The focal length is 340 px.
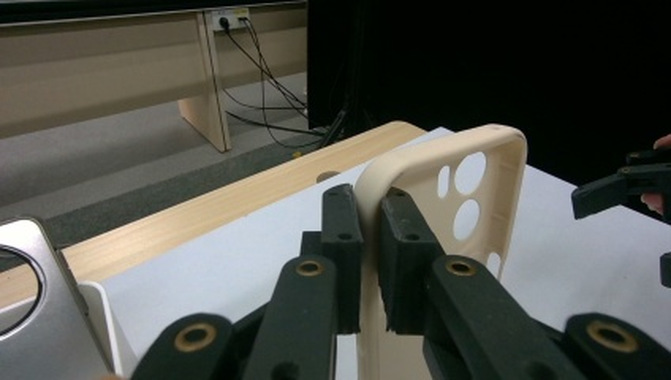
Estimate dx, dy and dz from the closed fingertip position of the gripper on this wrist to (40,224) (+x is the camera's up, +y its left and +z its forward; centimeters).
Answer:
(-1.3, 18.5, 9.0)

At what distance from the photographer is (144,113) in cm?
217.8

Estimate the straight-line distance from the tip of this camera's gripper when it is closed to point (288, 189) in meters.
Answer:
0.40

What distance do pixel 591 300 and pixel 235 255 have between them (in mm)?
366

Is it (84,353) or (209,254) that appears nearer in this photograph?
(84,353)

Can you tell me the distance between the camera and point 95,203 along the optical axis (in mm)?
1476

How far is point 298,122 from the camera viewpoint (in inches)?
82.96

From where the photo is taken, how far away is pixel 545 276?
0.36 m

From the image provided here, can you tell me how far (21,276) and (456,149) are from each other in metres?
0.47

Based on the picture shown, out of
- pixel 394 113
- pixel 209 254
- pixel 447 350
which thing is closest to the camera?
pixel 447 350

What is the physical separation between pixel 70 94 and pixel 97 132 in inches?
30.07

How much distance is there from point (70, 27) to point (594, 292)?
161.5 centimetres

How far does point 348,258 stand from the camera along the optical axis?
7.8 centimetres

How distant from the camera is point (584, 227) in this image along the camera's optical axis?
423 millimetres

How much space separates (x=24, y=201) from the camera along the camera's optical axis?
57.90 inches

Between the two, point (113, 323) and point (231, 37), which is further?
point (231, 37)

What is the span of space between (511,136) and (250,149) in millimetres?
1796

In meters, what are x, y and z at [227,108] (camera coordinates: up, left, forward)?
(0.535, 0.704, 2.235)

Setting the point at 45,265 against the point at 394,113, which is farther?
the point at 394,113

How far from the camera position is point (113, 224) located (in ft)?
4.51

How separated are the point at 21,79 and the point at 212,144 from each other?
2.706 feet

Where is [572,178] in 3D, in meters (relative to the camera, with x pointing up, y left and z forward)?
(0.036, -0.683, 0.982)

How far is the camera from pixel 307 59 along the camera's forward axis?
4.863 feet

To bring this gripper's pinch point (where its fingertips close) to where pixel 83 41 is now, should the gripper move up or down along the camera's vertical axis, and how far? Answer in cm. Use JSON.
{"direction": "up", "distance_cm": 54.8}

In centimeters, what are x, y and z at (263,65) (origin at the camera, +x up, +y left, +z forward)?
(61.5, 35.3, 169.0)

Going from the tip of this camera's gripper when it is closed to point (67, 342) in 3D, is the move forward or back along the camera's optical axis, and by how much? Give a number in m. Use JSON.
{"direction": "forward", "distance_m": 0.096}

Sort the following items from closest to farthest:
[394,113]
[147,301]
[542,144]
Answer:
[147,301] < [542,144] < [394,113]
